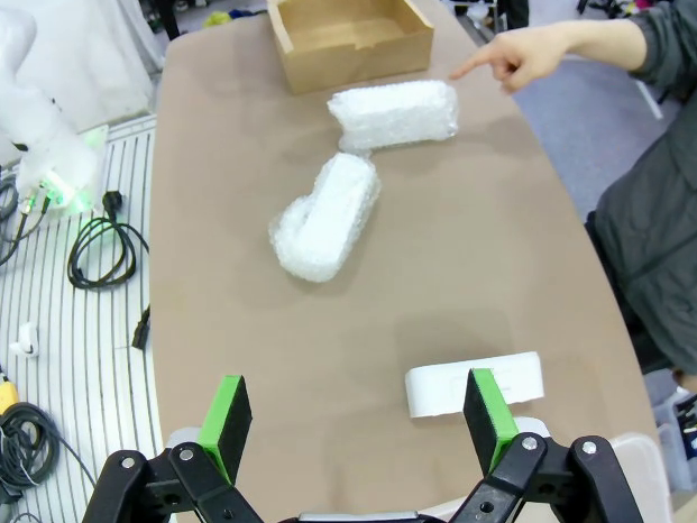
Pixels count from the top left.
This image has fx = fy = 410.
The spot at pixel (407, 19) and the spot at pixel (574, 416) differ in depth, and the closer of them is the spot at pixel (574, 416).
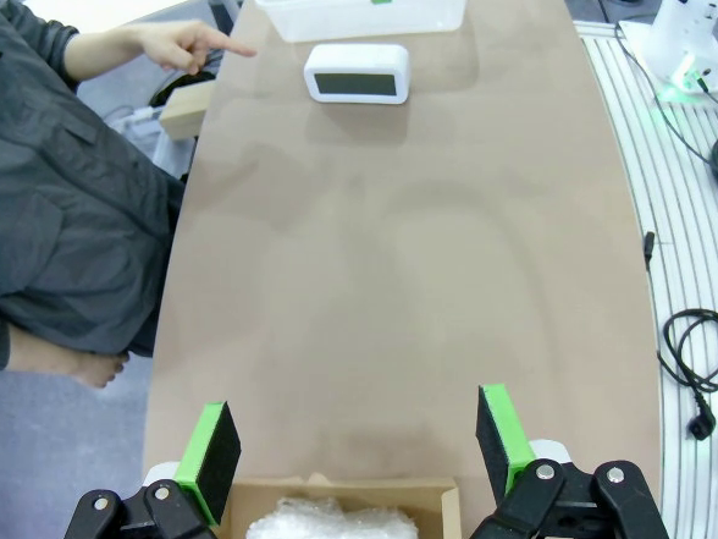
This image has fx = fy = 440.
The spot at pixel (607, 428) and the spot at pixel (616, 180) differ in depth, and the closer of them is the spot at pixel (607, 428).
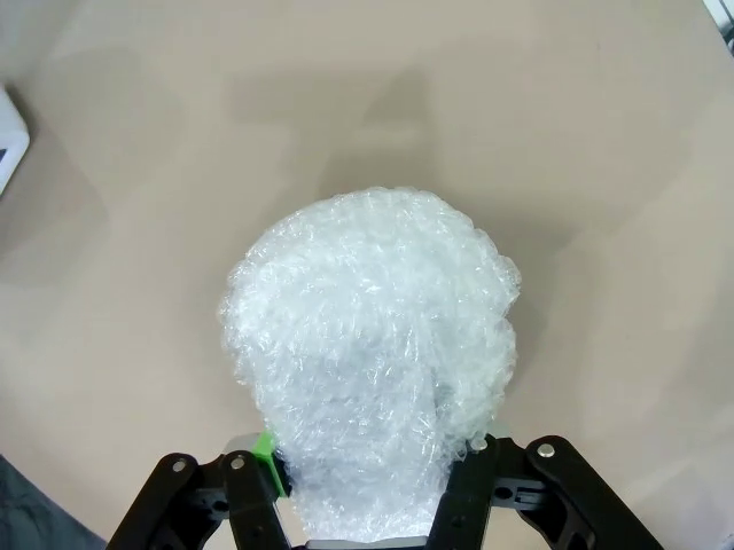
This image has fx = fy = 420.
The spot at pixel (607, 80) and the spot at pixel (156, 235) differ in depth, and the closer of them is the spot at pixel (607, 80).
